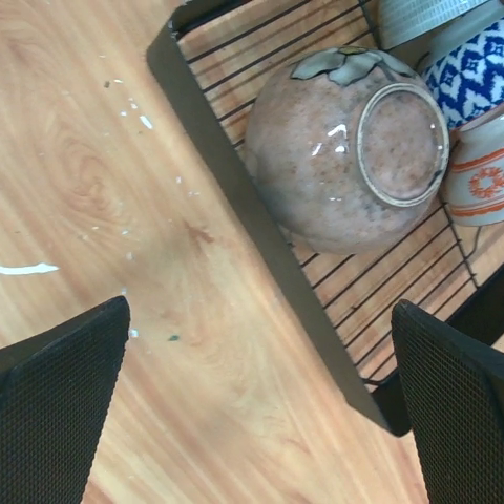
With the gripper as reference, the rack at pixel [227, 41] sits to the left.
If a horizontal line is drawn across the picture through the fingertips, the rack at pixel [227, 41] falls above it.
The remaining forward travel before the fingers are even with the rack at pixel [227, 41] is 200mm.
